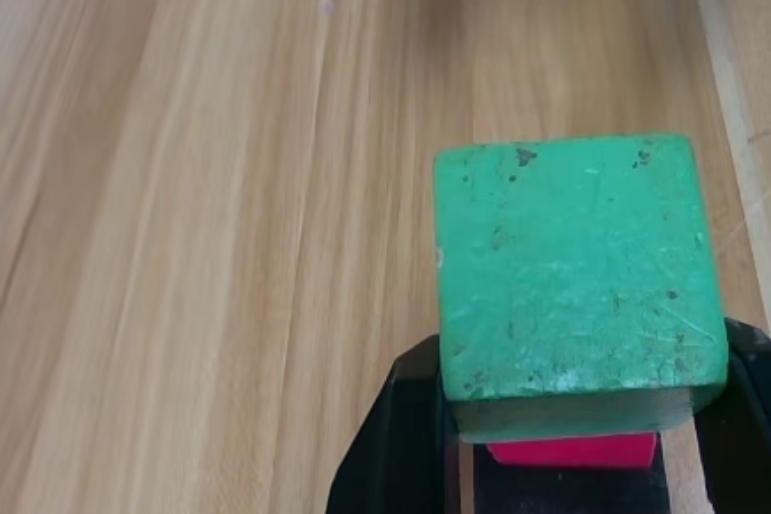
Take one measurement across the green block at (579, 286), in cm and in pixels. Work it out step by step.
True size ≈ 3.8 cm
Opposite edges: (440, 297), (715, 277)
Size in pixels = √((715 − 440)² + (297 − 277)²) = 276 px
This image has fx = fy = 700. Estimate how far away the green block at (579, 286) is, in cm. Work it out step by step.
Distance = focal length × true size ÷ size in pixels = 700 × 3.8 ÷ 276 = 9.6 cm
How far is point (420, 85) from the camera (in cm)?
24.7
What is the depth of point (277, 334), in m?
0.214
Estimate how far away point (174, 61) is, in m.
0.274
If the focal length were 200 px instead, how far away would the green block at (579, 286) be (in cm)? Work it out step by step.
Distance = focal length × true size ÷ size in pixels = 200 × 3.8 ÷ 276 = 2.8 cm
